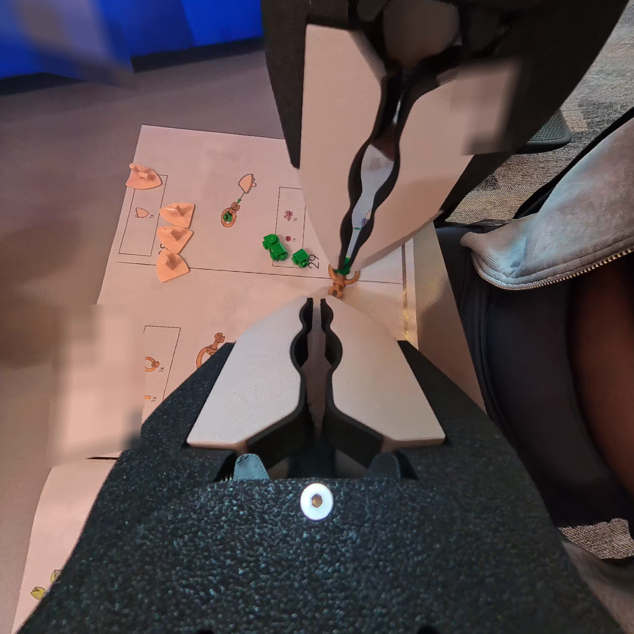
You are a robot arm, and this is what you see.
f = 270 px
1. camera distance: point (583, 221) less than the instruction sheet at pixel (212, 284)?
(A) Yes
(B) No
B
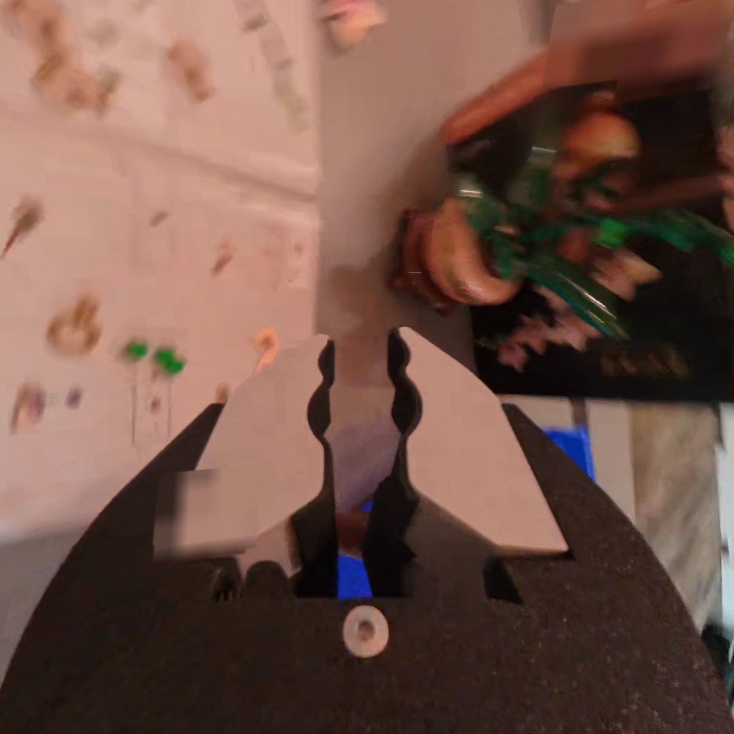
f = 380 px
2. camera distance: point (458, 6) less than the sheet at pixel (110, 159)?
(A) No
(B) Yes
A
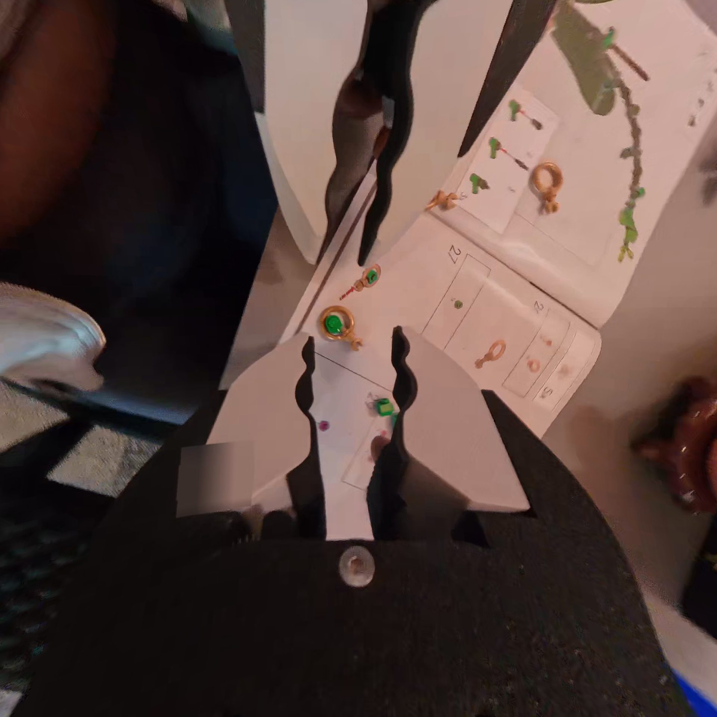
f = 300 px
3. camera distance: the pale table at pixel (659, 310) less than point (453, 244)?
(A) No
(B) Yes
A
